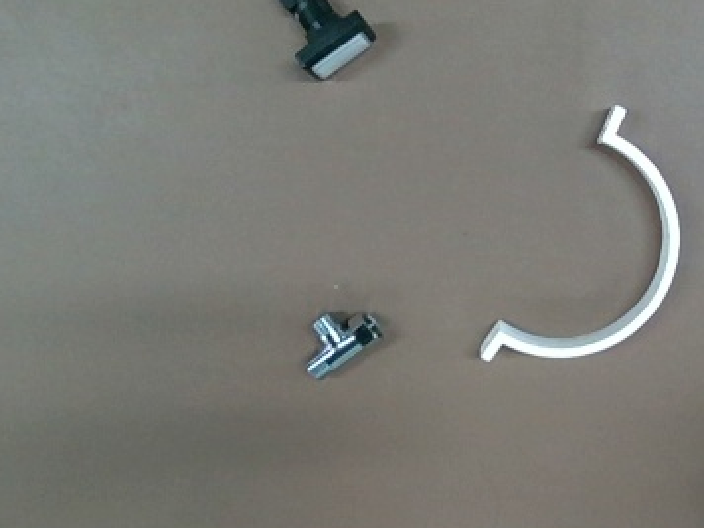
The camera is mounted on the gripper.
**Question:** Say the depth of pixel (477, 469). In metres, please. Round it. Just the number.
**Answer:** 0.56

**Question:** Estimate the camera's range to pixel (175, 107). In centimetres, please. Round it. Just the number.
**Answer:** 57

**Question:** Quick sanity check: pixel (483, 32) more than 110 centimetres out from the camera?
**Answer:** No.

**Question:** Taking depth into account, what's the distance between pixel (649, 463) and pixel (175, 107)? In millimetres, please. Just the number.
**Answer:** 428

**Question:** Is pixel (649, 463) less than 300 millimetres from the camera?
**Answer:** No.

